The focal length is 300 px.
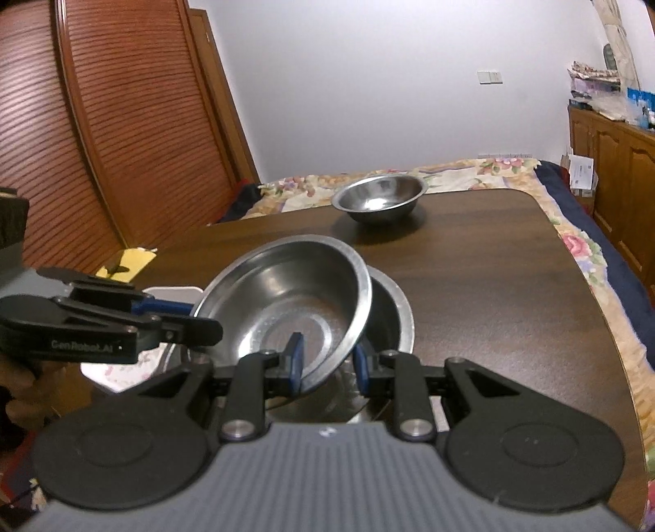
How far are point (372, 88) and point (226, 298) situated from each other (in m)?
2.146

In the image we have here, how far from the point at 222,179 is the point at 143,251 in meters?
0.711

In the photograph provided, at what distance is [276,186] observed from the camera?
1530 mm

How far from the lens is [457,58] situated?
5.086ft

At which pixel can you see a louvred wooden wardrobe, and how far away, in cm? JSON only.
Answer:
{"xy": [102, 123], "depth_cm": 75.7}

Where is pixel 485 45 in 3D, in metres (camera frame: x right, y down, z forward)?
(1.038, -1.502, 1.416)

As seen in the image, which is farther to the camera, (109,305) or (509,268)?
(509,268)

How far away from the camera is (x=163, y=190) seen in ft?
3.516

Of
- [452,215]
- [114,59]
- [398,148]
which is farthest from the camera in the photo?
[398,148]

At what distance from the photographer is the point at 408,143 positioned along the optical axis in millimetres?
2026

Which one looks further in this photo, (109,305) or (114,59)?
(114,59)

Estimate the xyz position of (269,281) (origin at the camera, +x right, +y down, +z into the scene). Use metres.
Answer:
(-0.043, 0.009, 0.213)

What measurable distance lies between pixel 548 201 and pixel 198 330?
113.6cm

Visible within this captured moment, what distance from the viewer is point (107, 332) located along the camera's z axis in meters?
0.119

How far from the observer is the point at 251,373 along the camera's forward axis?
9.1 cm

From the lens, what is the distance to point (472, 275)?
0.269 m

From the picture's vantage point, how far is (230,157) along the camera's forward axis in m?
1.428

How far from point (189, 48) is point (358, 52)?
3.892ft
